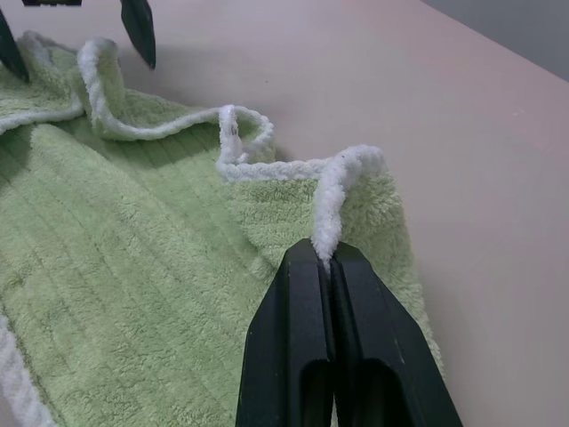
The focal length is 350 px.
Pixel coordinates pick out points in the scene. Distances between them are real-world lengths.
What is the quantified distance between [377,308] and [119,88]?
0.214m

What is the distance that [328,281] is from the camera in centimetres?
7.5

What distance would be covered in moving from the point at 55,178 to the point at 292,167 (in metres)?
0.149

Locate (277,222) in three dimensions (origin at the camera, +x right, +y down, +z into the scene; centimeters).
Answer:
(0.0, 0.3, 12.4)

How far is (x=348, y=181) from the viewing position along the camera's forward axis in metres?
0.094

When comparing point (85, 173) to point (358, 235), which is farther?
point (85, 173)

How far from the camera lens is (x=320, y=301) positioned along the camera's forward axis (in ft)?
0.216

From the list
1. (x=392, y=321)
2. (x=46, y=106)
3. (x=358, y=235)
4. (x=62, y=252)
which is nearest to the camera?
(x=392, y=321)

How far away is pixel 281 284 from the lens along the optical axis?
0.073 metres

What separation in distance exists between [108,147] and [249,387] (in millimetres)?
203

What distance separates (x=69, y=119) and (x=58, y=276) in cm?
12.7

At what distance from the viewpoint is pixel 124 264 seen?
156 millimetres

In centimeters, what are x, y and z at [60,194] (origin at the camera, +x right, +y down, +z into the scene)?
(-11.6, -1.0, 18.6)

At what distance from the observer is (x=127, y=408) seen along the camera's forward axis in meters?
0.122

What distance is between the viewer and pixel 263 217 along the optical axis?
0.127m

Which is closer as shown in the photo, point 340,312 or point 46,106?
point 340,312

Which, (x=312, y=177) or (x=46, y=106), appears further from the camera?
(x=46, y=106)

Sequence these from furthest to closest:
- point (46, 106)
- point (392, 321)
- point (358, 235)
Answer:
1. point (46, 106)
2. point (358, 235)
3. point (392, 321)

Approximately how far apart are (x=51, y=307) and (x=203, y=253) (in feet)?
0.215

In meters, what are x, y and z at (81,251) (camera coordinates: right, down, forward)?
(-0.091, 0.017, 0.162)

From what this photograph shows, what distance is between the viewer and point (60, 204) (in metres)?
0.182

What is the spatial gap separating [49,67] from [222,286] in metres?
0.212

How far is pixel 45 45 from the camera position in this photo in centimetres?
25.6
